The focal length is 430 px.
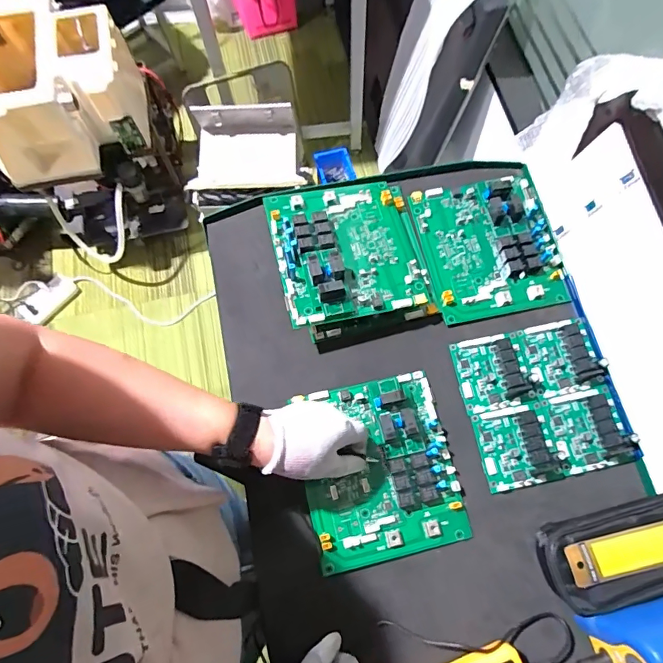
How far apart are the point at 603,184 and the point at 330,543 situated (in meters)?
0.853

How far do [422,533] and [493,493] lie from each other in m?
0.096

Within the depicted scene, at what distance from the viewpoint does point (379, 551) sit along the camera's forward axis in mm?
446

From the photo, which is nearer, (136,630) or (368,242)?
(136,630)

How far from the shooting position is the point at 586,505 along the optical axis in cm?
46.2

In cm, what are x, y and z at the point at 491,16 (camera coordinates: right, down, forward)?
(38.3, -73.2, 109.6)

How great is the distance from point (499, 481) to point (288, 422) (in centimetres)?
25.9

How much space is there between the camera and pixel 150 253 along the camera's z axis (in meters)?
1.576

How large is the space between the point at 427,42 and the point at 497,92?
0.256 meters

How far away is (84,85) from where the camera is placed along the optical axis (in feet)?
3.883

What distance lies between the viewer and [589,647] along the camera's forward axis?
1.286 ft

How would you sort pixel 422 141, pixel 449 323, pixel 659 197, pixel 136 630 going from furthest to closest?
pixel 422 141
pixel 659 197
pixel 449 323
pixel 136 630

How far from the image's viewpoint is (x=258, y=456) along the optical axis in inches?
15.37

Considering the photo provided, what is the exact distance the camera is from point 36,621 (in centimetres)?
18.0

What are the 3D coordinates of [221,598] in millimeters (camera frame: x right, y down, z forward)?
(-91, 225, 341)

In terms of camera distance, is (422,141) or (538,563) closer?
(538,563)

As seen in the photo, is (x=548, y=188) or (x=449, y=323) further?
(x=548, y=188)

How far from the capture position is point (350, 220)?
58.7 centimetres

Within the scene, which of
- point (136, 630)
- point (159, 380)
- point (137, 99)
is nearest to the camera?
point (136, 630)

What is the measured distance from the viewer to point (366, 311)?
20.69 inches

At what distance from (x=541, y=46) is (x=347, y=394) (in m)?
1.239

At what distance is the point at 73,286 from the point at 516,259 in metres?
1.475

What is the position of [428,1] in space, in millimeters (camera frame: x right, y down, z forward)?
(263, -863, 1249)
